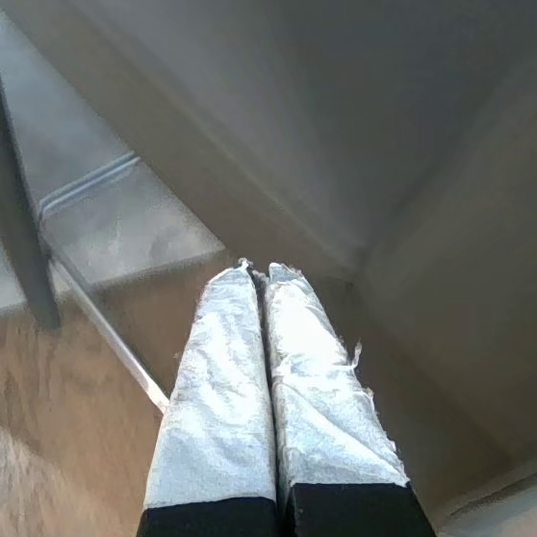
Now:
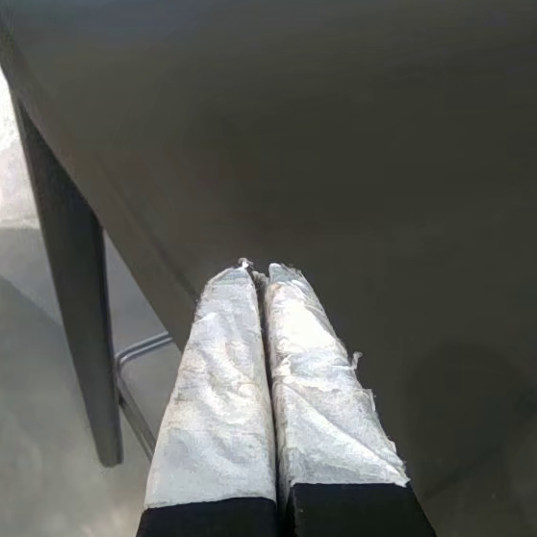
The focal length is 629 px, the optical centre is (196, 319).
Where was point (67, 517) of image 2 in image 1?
[0, 264]
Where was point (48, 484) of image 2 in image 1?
out of view
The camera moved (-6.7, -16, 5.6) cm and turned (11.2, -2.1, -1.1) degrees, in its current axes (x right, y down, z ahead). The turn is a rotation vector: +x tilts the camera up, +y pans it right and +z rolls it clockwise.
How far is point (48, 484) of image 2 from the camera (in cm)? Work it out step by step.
Same point in image 1: out of view, so can't triangulate
Depth by eye ≈ 80.0 cm
